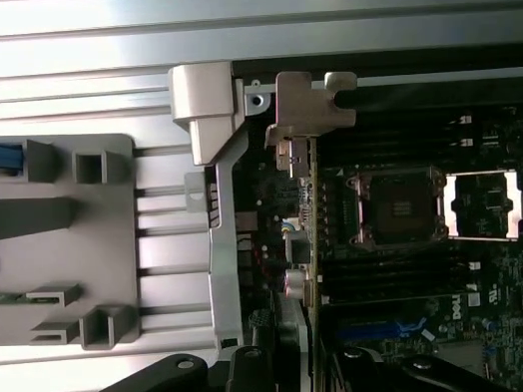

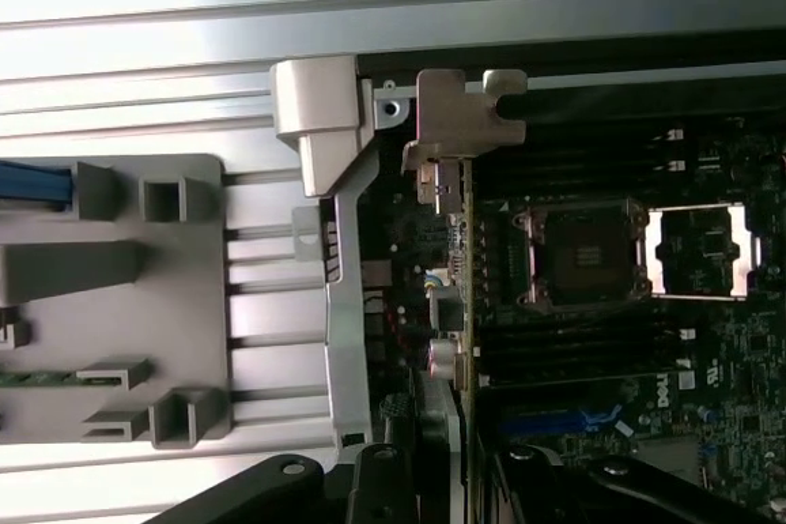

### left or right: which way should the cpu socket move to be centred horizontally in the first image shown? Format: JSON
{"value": "left"}

